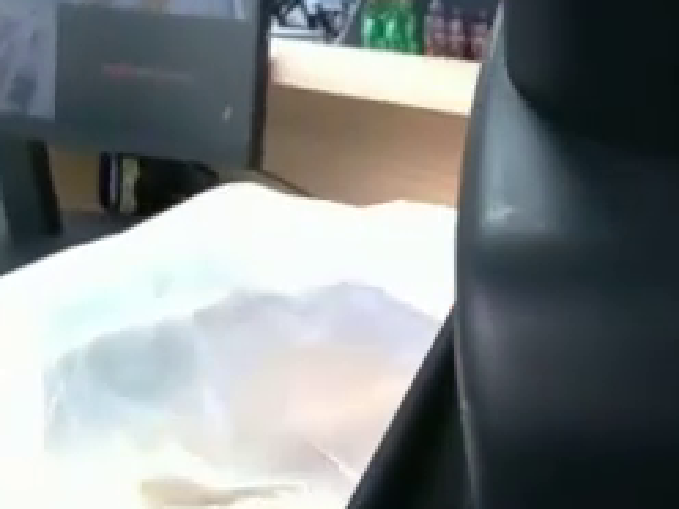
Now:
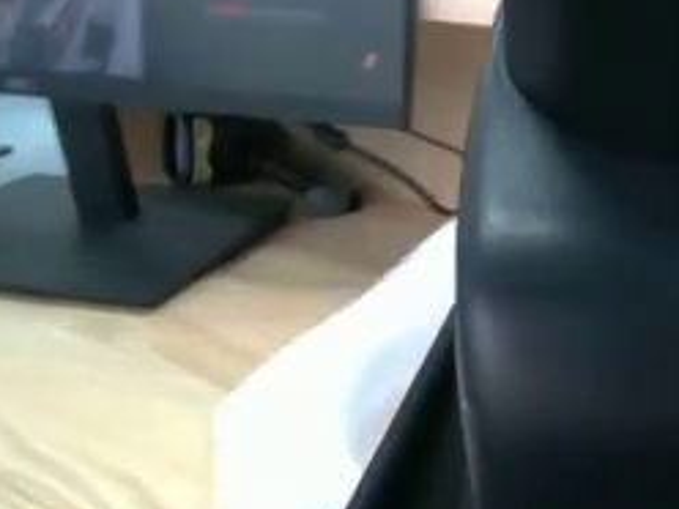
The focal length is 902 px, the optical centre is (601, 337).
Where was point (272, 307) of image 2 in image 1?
hidden
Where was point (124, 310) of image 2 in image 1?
hidden
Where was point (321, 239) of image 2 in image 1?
hidden
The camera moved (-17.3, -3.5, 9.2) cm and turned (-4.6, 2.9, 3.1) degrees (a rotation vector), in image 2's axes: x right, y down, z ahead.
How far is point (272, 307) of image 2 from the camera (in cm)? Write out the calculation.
Same point in image 1: hidden, so can't triangulate
Depth by eye ≈ 52.5 cm
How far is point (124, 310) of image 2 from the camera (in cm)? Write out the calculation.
Same point in image 1: hidden, so can't triangulate
Depth by eye ≈ 51.5 cm
